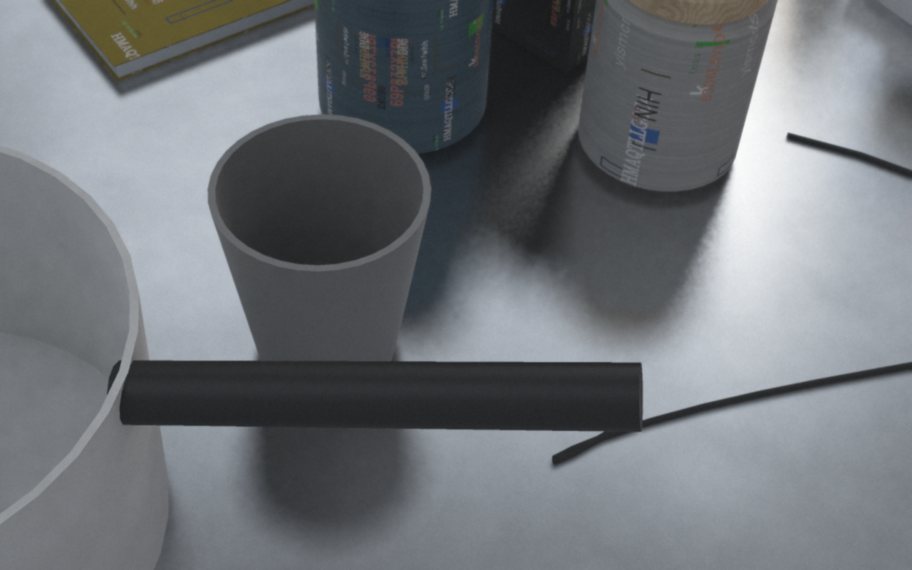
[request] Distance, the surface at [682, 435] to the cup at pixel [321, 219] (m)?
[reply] 0.181 metres
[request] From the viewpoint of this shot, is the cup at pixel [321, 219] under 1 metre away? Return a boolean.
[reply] True
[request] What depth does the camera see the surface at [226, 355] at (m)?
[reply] 0.602 metres
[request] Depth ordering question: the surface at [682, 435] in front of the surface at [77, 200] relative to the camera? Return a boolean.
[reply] False
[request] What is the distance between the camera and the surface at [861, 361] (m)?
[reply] 0.615 metres
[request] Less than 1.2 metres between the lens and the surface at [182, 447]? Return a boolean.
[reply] True
